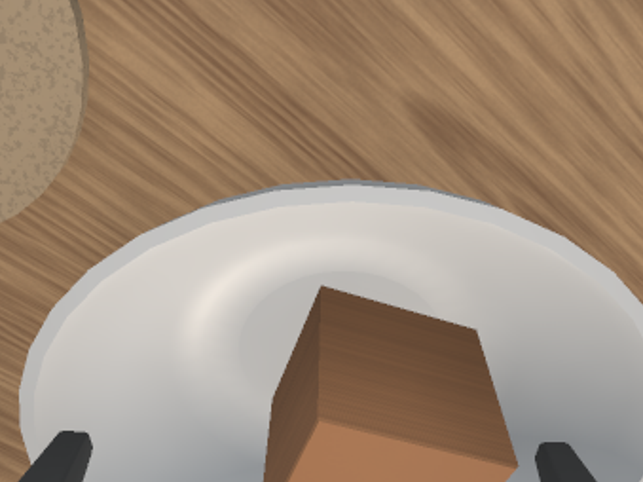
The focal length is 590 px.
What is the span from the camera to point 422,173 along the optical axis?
138mm

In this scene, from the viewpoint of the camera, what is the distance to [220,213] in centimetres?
9.8

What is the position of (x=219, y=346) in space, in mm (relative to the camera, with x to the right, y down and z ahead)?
(-28, 29, 162)

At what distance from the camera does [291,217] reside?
0.420 ft

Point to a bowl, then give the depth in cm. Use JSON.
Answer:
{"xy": [228, 348], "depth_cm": 16.3}

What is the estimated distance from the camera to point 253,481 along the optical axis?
179 millimetres

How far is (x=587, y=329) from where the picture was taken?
13.1cm

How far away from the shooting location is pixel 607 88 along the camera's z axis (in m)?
0.127

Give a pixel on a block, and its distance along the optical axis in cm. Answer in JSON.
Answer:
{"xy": [382, 435], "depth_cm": 11.5}

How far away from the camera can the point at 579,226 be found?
5.72 inches

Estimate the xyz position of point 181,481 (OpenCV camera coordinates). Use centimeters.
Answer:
(-4.1, 7.0, 16.8)

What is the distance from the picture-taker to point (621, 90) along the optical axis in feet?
0.418
